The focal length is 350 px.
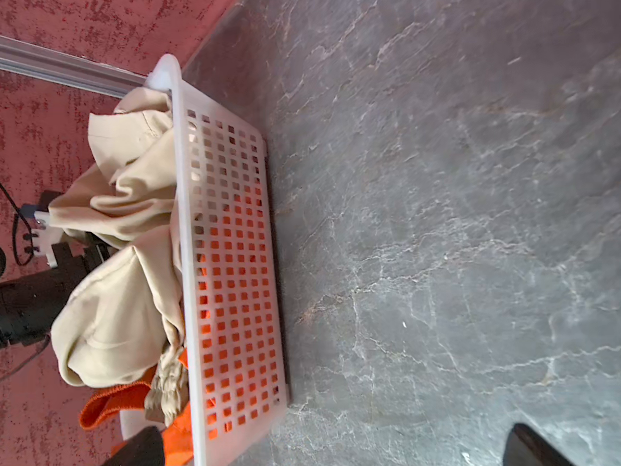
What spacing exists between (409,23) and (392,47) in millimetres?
17

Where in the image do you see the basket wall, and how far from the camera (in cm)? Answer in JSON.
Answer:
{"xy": [236, 266], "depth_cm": 32.5}

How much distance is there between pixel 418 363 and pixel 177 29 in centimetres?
55.7

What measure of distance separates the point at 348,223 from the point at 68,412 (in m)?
0.571

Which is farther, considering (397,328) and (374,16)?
(374,16)

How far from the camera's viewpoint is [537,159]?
175 millimetres

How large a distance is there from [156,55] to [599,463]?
27.91 inches

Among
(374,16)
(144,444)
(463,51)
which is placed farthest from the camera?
(374,16)

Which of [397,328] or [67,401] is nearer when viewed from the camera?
[397,328]

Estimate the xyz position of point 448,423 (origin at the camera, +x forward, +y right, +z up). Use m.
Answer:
(0.209, 0.086, -0.111)

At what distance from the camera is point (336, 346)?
29.0cm

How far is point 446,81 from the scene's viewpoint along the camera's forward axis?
0.711 feet

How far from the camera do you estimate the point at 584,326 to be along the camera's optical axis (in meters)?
0.156

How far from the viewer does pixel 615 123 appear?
15.0cm

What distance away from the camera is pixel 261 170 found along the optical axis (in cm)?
37.6

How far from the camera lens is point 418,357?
22.7 centimetres

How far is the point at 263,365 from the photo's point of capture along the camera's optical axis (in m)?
0.326

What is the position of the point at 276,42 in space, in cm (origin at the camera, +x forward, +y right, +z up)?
(37.1, -3.4, 18.2)
